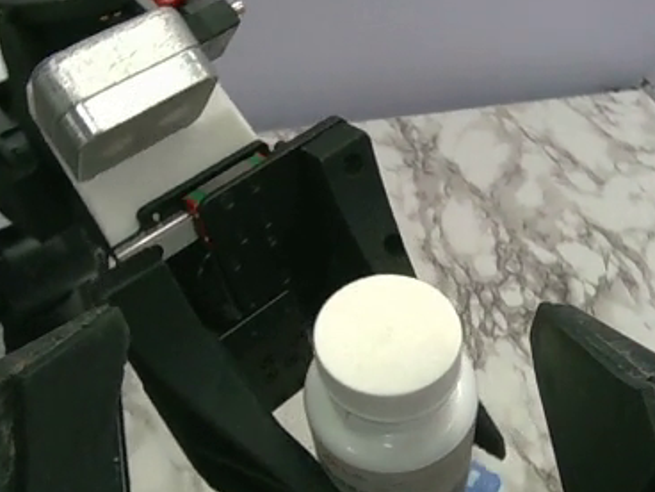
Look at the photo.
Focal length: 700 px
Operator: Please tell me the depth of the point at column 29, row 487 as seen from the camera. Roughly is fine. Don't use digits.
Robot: eleven centimetres
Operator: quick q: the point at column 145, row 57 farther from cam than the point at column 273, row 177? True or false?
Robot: false
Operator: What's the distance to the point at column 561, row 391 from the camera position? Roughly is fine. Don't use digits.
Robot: thirteen centimetres
